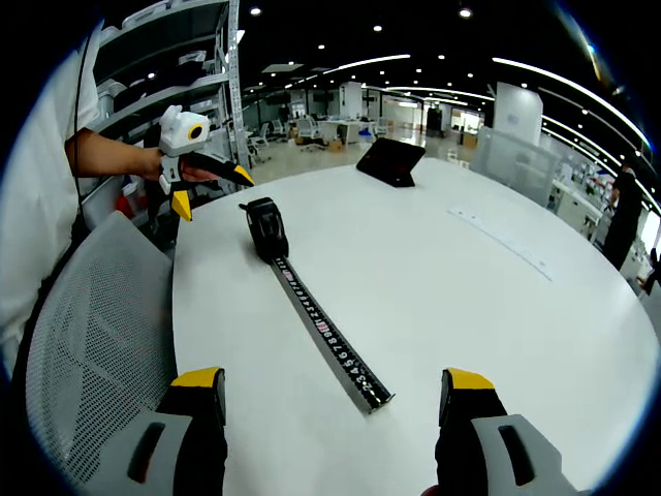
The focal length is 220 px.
Which has the larger distance to the camera, the spot at (222, 252) or the spot at (201, 354)?
Answer: the spot at (222, 252)
Depth of the spot at (272, 166) from the viewer?
Answer: approximately 317.1 cm
I need to know: is the spot at (165, 292) nearer the camera than the spot at (254, 87) is? (yes/no)
Answer: yes
the camera and the spot at (284, 385) less than 29 cm apart? (yes/no)
Answer: yes
Estimate how far from the lens the spot at (161, 168) is.
Answer: approximately 23.5 cm
What is the distance between the spot at (272, 166) and the spot at (254, 87), measured point to point?
Answer: approximately 323.8 cm
